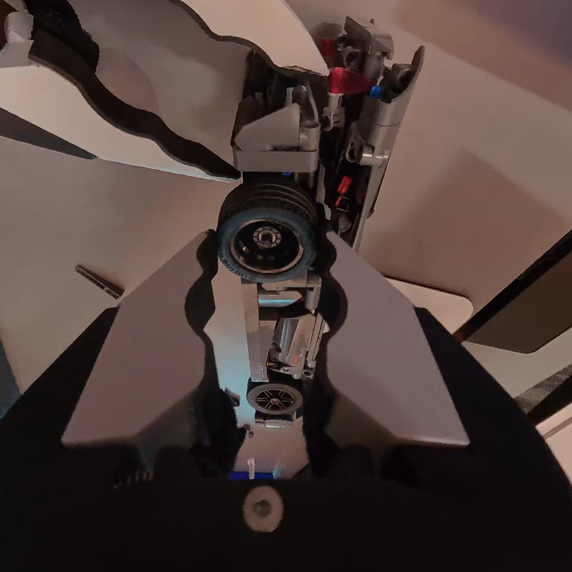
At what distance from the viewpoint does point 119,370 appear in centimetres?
7.4

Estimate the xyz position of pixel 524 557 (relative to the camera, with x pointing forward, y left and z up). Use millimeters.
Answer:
(52, -32, -37)

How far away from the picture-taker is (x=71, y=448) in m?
0.060

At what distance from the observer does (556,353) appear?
449 millimetres

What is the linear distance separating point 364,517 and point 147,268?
0.315 metres

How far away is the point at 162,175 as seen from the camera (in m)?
0.257

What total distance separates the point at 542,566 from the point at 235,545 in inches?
1.64

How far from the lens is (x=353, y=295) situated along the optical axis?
0.321 ft

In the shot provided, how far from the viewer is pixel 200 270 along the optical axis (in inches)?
4.09

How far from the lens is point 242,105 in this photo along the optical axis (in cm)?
14.7

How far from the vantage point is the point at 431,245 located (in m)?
0.317

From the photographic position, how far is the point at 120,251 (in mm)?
310

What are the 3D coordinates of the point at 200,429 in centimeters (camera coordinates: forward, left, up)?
(7.4, 1.8, -2.9)

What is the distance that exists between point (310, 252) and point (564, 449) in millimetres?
147

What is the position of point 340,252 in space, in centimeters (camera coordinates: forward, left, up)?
(11.6, -1.7, 1.2)

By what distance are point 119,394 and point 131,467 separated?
1.4 cm
